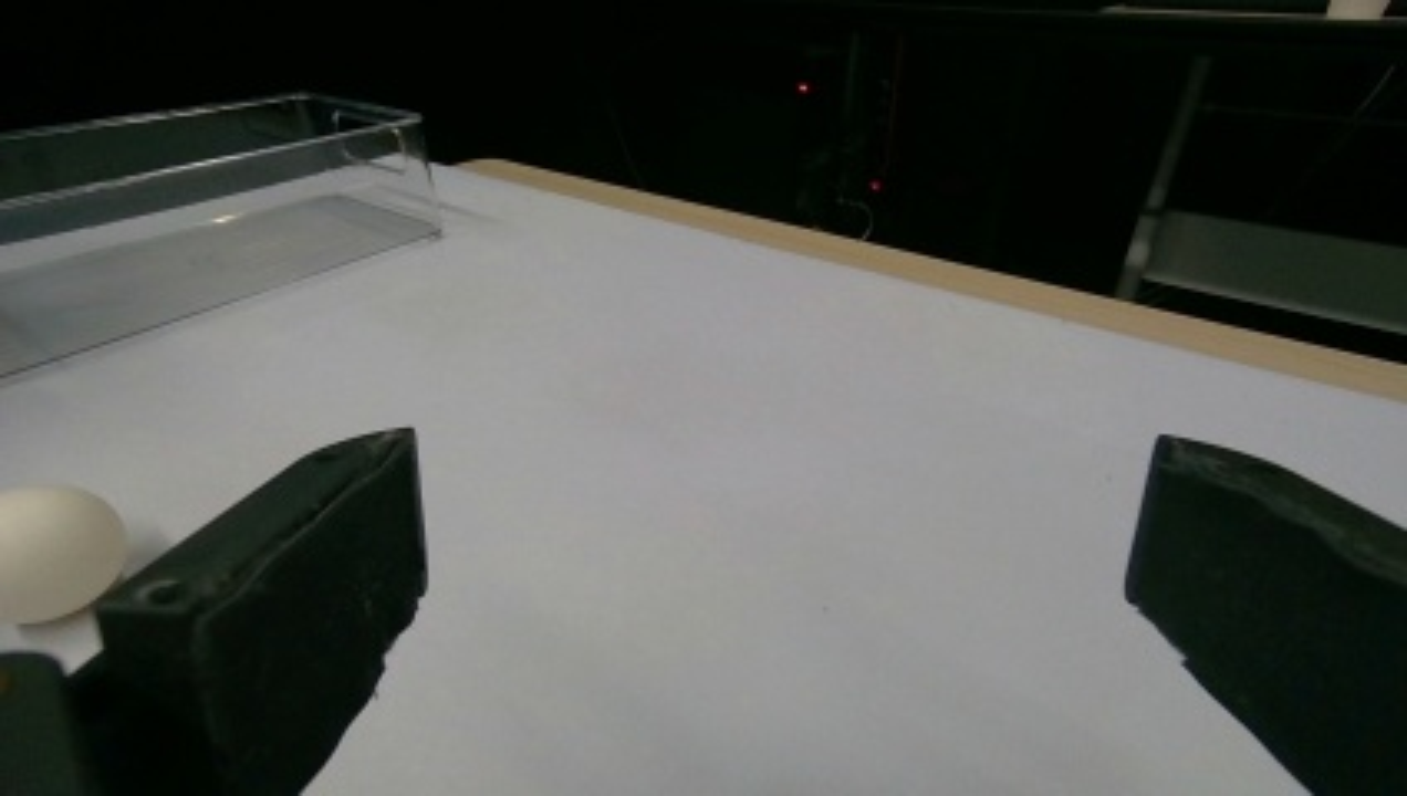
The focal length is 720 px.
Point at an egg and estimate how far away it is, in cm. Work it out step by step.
Location: (54, 552)
Edge pixels: (64, 485), (64, 615)
Size in the image = 615 − 485 = 130 px
Physical size ≈ 3.7 cm
Distance from the camera = focal length × physical size ÷ size in the image = 720 × 3.7 ÷ 130 = 20.5 cm
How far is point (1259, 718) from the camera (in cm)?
7.2
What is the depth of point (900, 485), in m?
0.264
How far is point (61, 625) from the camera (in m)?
0.213
